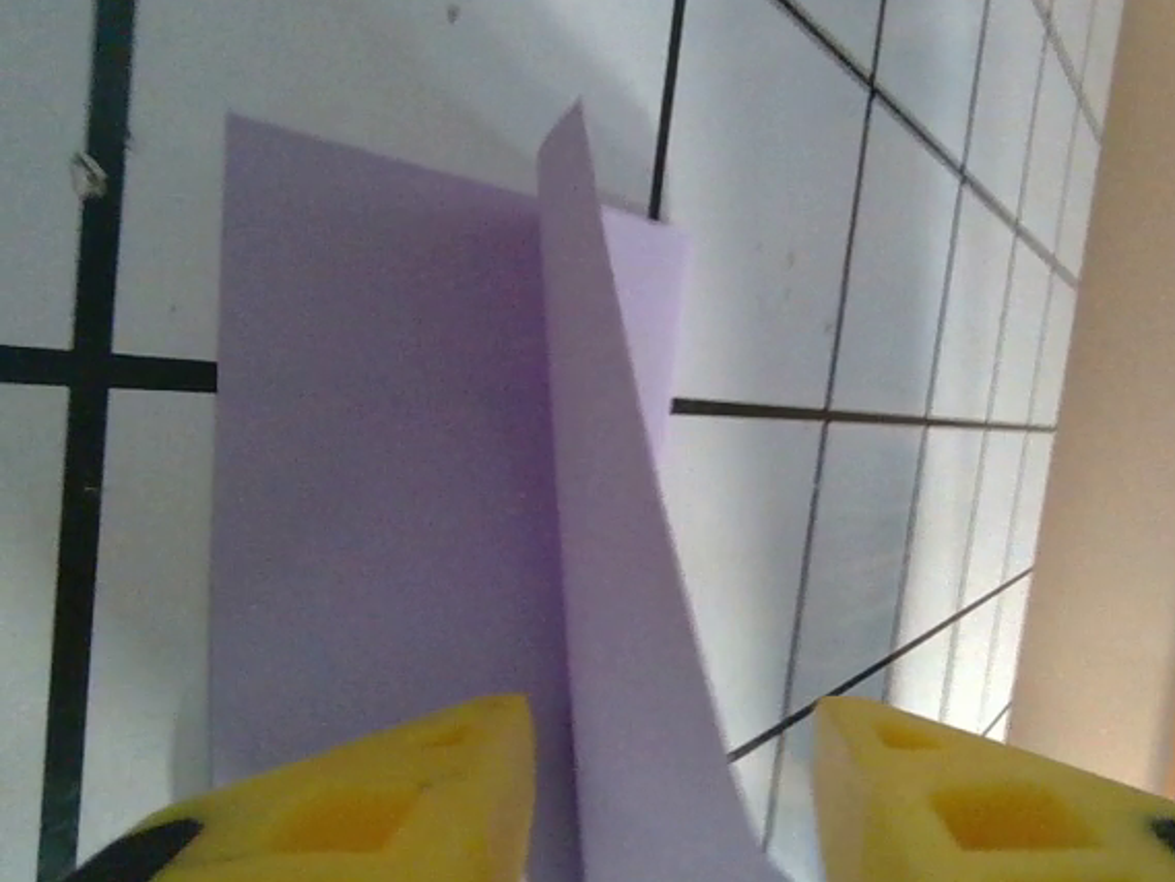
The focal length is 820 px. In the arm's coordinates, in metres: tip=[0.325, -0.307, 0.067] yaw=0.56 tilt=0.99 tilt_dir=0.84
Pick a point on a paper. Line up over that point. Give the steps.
Paper: at (393, 533)
Spot straight below the gripper: (362, 613)
Gap right in the image ≈ 0.007 m
Gap up in the image ≈ 0.011 m
Image right, in the arm's axes = (cos(yaw), sin(yaw)) = (cos(0.56), sin(0.56)) = (0.847, 0.531)
Image up, in the arm's axes = (-sin(yaw), cos(yaw)) = (-0.531, 0.847)
Move = gap right · image right + gap up · image up = 0.007 · (0.847, 0.531) + 0.011 · (-0.531, 0.847) = (0.000, 0.013) m
New position = tip + move = (0.325, -0.307) + (0.000, 0.013) = (0.325, -0.294) m
Length of the move = √(0.000² + 0.013²) = 0.013 m
Lined up to begin with (within 0.02 m)? 0.013 < 0.02, so yes
